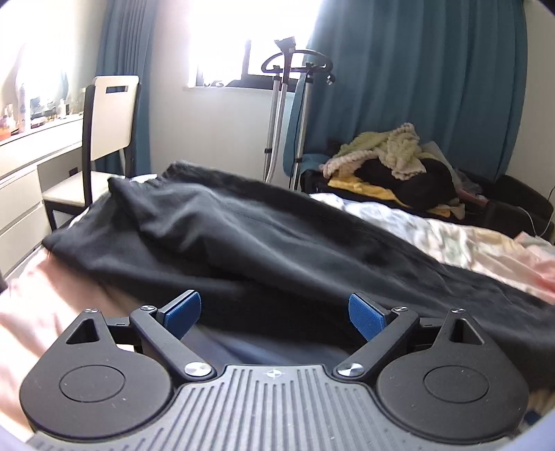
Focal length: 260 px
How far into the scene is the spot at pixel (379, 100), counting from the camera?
Looks like 1.299 m.
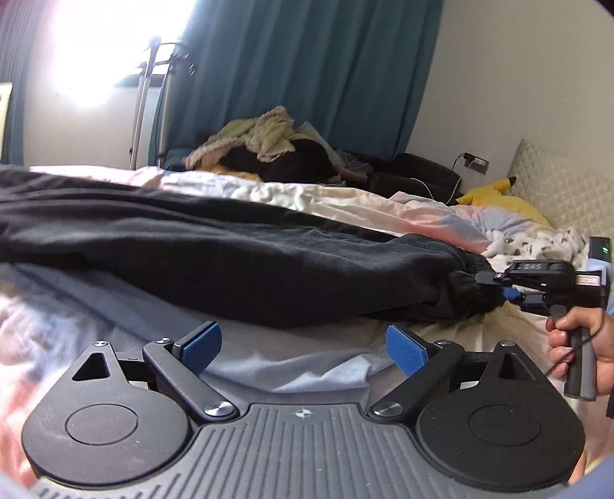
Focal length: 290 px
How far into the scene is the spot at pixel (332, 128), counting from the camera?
Looks like 1.713 m.
